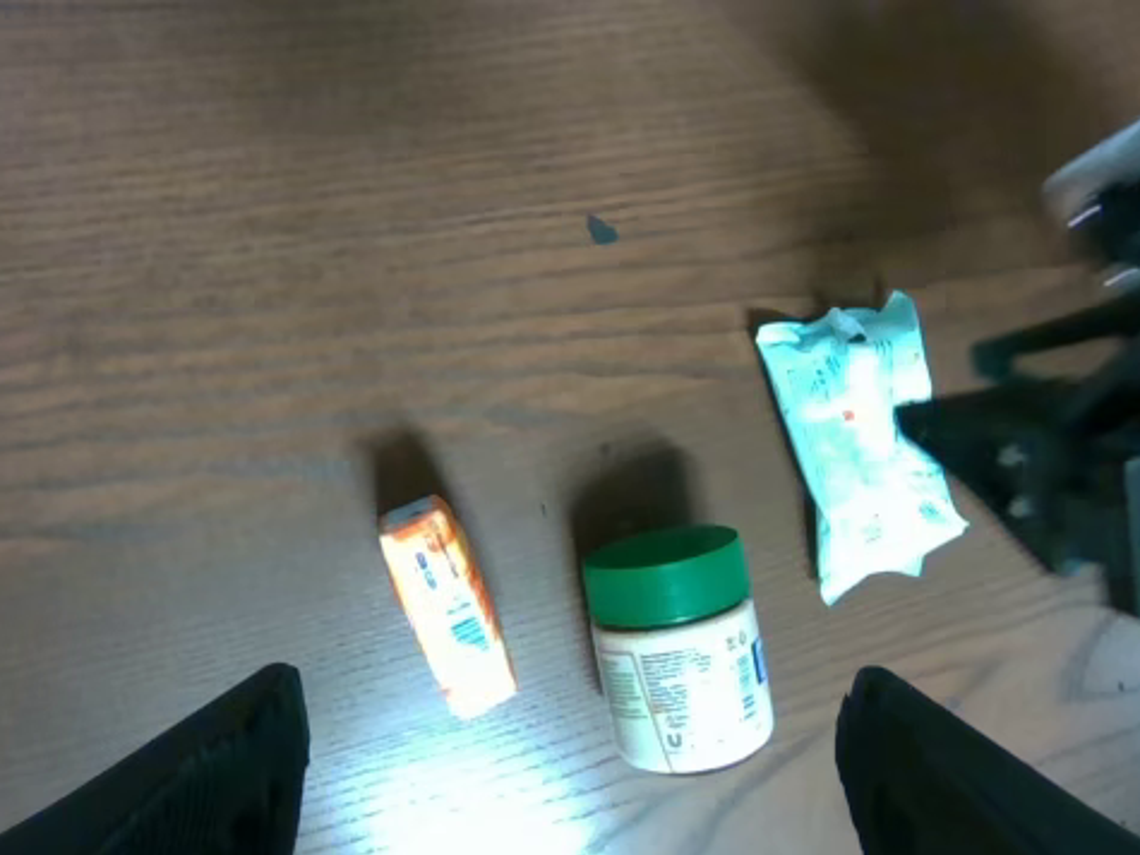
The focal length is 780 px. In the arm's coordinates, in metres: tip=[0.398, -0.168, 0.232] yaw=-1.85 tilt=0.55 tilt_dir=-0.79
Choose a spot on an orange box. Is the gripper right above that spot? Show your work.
Orange box: at (435, 575)
Spot straight below the gripper: (411, 534)
Offset right in the image ≈ 0.009 m
Offset up in the image ≈ -0.015 m
Image right, in the arm's axes = (cos(yaw), sin(yaw)) = (cos(-1.85), sin(-1.85)) = (-0.276, -0.961)
Image up, in the arm's axes = (-sin(yaw), cos(yaw)) = (0.961, -0.276)
Move = offset right · image right + offset up · image up = 0.009 · (-0.276, -0.961) + (-0.015) · (0.961, -0.276) = (-0.017, -0.005) m
New position = tip + move = (0.398, -0.168) + (-0.017, -0.005) = (0.381, -0.173) m
Distance to move = √((-0.017)² + (-0.005)²) = 0.018 m
Lined up (within 0.02 m)? 0.018 < 0.02, so yes
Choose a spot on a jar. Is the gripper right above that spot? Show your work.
Jar: at (666, 580)
Spot straight below the gripper: (411, 534)
Offset right in the image ≈ 0.092 m
Offset up in the image ≈ -0.018 m
Image right, in the arm's axes = (cos(yaw), sin(yaw)) = (cos(-1.85), sin(-1.85)) = (-0.276, -0.961)
Image up, in the arm's axes = (-sin(yaw), cos(yaw)) = (0.961, -0.276)
Move = offset right · image right + offset up · image up = 0.092 · (-0.276, -0.961) + (-0.018) · (0.961, -0.276) = (-0.043, -0.083) m
New position = tip + move = (0.398, -0.168) + (-0.043, -0.083) = (0.355, -0.251) m
Distance to move = √((-0.043)² + (-0.083)²) = 0.093 m
Lined up (within 0.02 m)? 0.093 ≥ 0.02, so no
